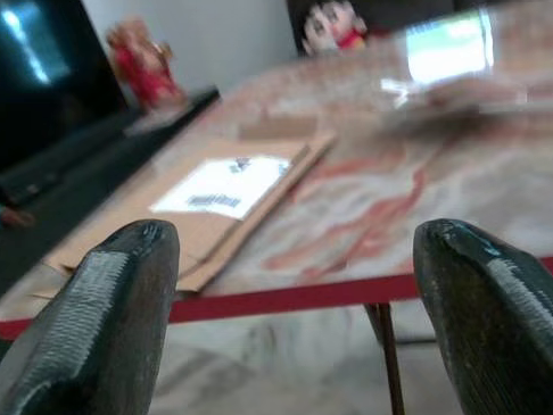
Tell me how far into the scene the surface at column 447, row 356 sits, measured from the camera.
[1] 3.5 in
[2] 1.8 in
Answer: [1] 3.5 in
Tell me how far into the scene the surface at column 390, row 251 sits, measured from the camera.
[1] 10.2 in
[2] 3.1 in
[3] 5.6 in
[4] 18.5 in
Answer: [1] 10.2 in
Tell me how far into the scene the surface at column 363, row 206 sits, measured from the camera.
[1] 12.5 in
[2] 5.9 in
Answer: [1] 12.5 in
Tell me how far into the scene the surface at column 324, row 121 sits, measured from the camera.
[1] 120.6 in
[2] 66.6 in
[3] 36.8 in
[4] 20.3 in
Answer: [4] 20.3 in
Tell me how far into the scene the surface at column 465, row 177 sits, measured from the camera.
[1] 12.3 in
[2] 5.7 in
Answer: [1] 12.3 in
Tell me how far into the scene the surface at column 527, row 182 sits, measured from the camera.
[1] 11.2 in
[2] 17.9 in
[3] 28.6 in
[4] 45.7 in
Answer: [1] 11.2 in
